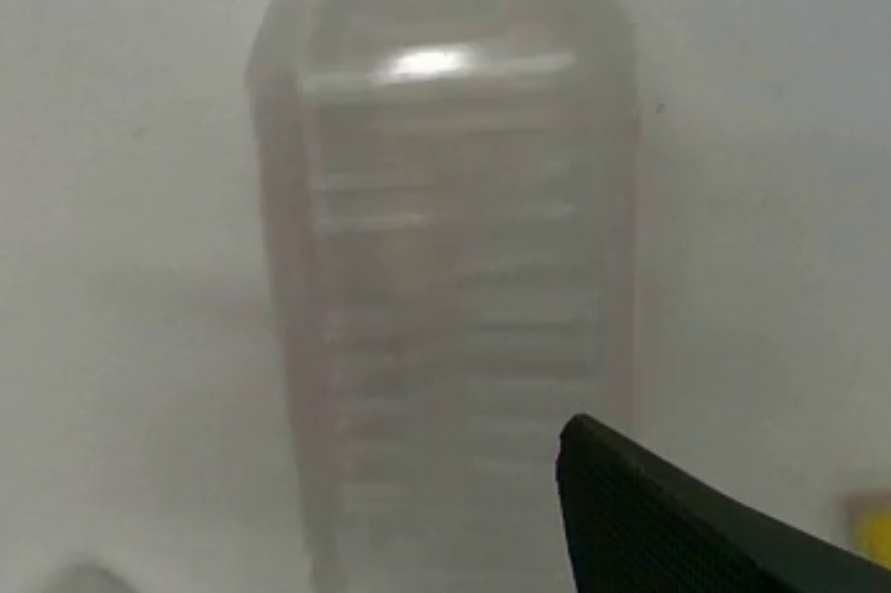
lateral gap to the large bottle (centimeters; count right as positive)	+4.9
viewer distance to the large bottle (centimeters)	28.2
